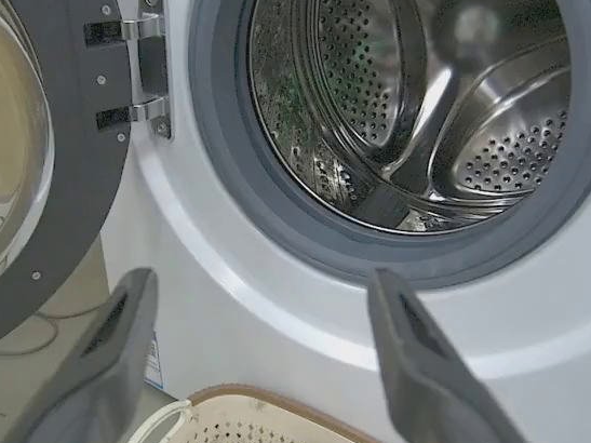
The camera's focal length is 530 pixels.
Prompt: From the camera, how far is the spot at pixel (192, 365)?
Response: 652 millimetres

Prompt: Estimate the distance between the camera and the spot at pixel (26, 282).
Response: 470 millimetres

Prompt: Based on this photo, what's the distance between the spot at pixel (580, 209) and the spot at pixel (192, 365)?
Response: 464 millimetres

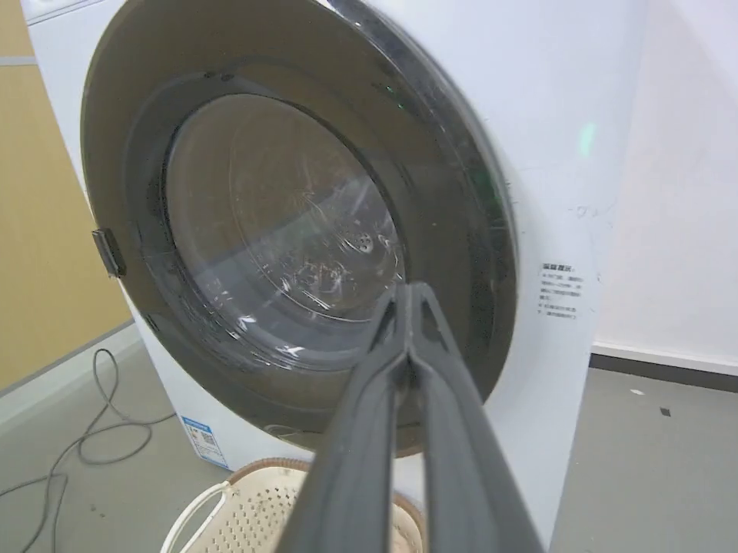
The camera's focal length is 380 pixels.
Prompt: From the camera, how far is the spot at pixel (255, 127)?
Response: 381 millimetres

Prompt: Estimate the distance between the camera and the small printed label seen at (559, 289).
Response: 280 millimetres

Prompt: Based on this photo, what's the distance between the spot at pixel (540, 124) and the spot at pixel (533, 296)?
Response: 129 millimetres

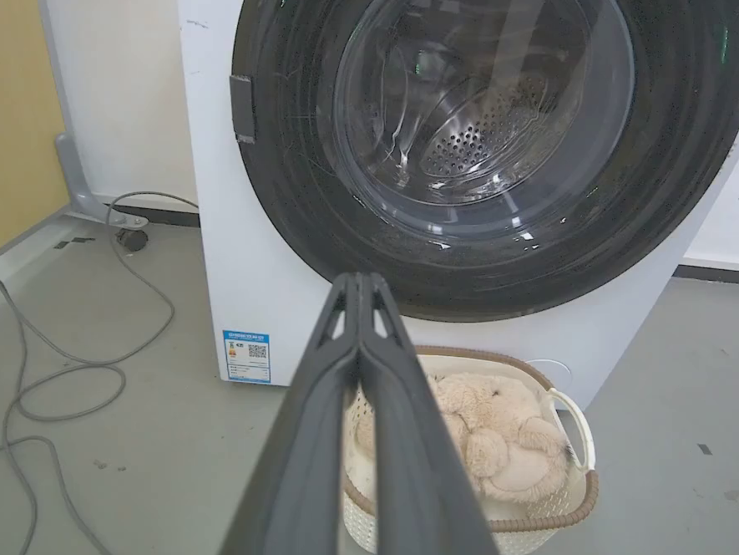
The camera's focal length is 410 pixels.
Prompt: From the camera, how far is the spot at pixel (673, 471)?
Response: 647 millimetres

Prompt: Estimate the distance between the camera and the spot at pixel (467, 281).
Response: 508 millimetres

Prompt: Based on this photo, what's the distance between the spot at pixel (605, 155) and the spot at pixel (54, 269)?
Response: 1105 millimetres

